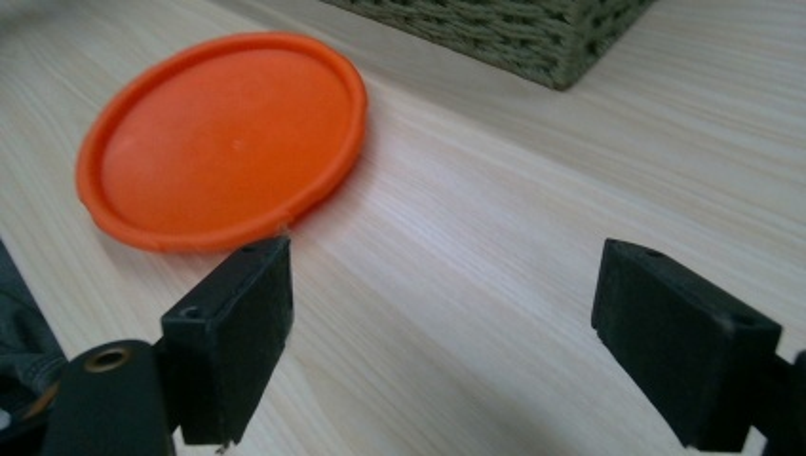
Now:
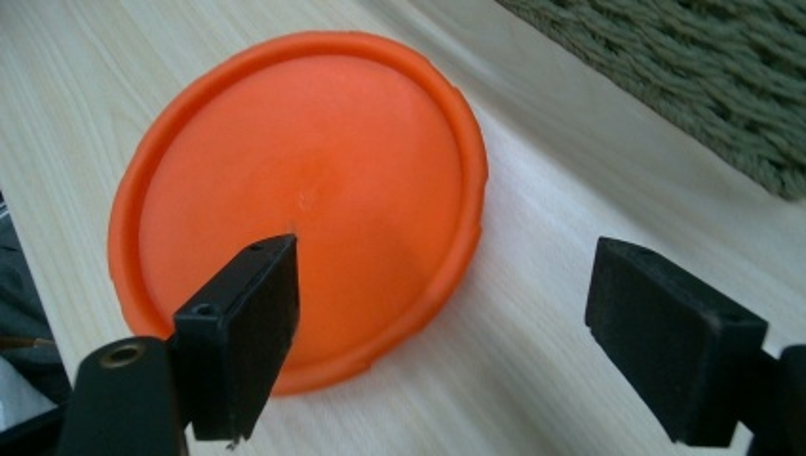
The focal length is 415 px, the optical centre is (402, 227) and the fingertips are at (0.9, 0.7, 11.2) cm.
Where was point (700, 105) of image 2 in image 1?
[495, 42]
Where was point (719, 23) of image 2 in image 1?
out of view
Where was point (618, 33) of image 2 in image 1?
[440, 10]
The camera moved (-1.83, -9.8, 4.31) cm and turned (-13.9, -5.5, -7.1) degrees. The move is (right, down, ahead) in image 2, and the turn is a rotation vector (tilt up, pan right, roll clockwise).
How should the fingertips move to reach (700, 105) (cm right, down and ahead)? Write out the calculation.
Match in image 1: (495, 42)
Lens distortion: small
Corrected for the turn = (495, 42) rotated by (13.9, 5.5, 7.1) degrees = (590, -86)
Shift in y = -86 - 105 = -191 px
Pixels from centre = -86 - 227 = -313 px
Depth = (focal length × move down - pixels from centre × move ahead) / shift = (415 × (-9.8) - (-313) × 4.31) / (-191) = (-4067 - (-1349.03)) / (-191) = -2717.97 / (-191) = 14.2 cm
Right of the camera = (x - centre x) × depth / focal length = (700 - 402) × 14.2 / 415 = 10.2 cm
Down from the camera = (y - centre y) × depth / focal length = (105 - 227) × 14.2 / 415 = -4.2 cm
From the fingertips = (right, down, depth) - fingertips = (10.2, -4.2, 14.2) - (0.9, 0.7, 11.2) = (9.3, -4.9, 3.0) cm
Between the fingers? no
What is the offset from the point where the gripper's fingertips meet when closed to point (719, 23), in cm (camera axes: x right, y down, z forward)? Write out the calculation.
Match in image 1: out of view, so can't triangulate
Estimated depth ≈ 11.9 cm
Right of the camera = (x - centre x) × depth / focal length = (719 - 402) × 11.9 / 415 = 9.1 cm
Down from the camera = (y - centre y) × depth / focal length = (23 - 227) × 11.9 / 415 = -5.8 cm
From the fingertips = (right, down, depth) - fingertips = (9.1, -5.8, 11.9) - (0.9, 0.7, 11.2) = (8.2, -6.5, 0.7) cm
Between the fingers? no
